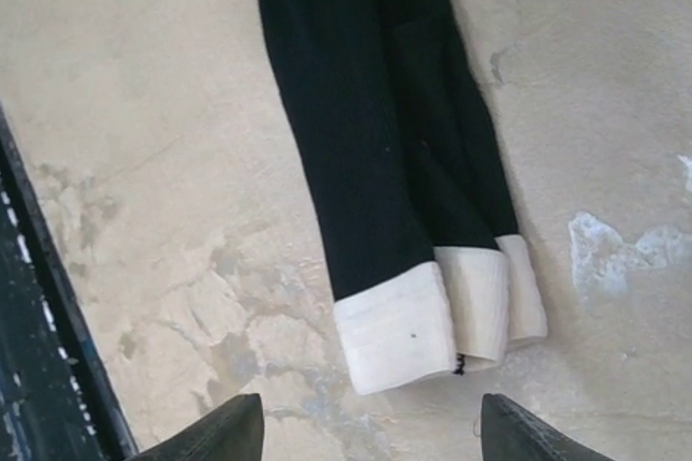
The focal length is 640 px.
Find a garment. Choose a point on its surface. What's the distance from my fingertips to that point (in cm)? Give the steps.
Where the fingertips would meet: pixel (367, 404), depth ≈ 14.6 cm
Garment: pixel (385, 107), depth ≈ 22.6 cm
Ahead = object depth - fingertip depth = 22.6 - 14.6 = 8.0 cm
Right of the fingertips ≈ 0.5 cm
Down from the fingertips ≈ -8.5 cm
Distance = √(ahead² + right² + down²) = √(8.0² + 0.5² + (-8.5)²) = 11.7 cm
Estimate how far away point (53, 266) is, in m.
0.37
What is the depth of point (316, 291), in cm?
27.2
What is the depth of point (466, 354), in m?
0.21
